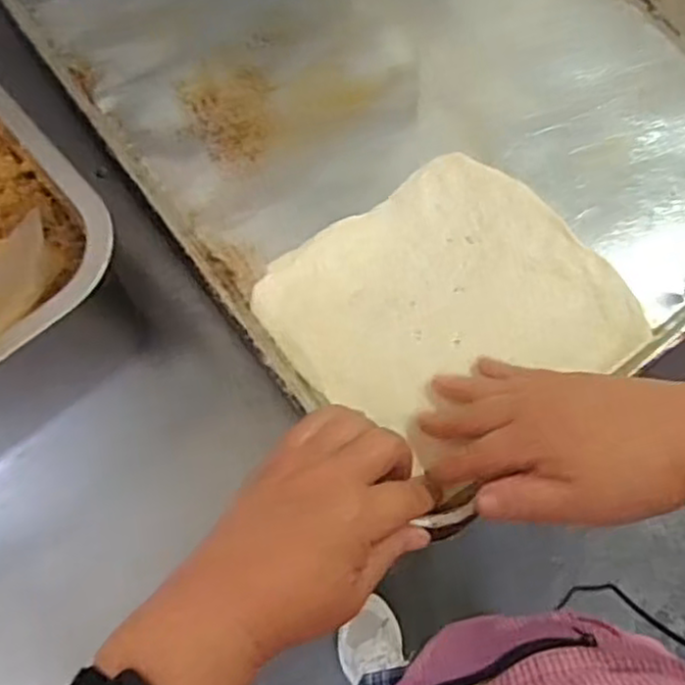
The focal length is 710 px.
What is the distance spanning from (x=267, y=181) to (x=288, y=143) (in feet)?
0.111

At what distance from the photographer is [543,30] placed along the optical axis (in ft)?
1.677

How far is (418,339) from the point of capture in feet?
1.426

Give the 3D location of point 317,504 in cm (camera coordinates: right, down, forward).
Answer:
(-1.0, 7.6, 35.1)

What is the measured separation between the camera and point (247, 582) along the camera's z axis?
0.332 m

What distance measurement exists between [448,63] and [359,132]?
8.8cm

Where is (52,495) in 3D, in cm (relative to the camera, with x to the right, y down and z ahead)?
(-20.0, 10.5, 53.5)

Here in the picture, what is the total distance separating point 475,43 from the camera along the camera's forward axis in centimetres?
51.1

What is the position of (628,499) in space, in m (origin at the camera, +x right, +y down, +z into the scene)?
(0.127, 0.069, 0.305)

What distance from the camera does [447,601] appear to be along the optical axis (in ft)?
4.140

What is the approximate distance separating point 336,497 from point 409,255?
171 millimetres

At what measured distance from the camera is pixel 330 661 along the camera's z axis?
1.200 meters

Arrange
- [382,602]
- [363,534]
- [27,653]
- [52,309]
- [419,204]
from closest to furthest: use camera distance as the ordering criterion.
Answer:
1. [363,534]
2. [52,309]
3. [419,204]
4. [27,653]
5. [382,602]

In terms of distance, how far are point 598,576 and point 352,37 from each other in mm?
1025

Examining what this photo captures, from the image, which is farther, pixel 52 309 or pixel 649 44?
pixel 649 44

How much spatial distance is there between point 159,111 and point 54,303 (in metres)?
0.165

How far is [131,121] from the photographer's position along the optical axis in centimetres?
49.3

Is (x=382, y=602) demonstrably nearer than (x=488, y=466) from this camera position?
No

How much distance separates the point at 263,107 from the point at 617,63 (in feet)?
0.867

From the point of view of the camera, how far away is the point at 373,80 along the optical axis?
1.640 ft

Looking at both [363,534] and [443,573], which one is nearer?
[363,534]

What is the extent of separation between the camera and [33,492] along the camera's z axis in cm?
53.2

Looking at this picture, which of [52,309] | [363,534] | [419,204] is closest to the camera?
[363,534]
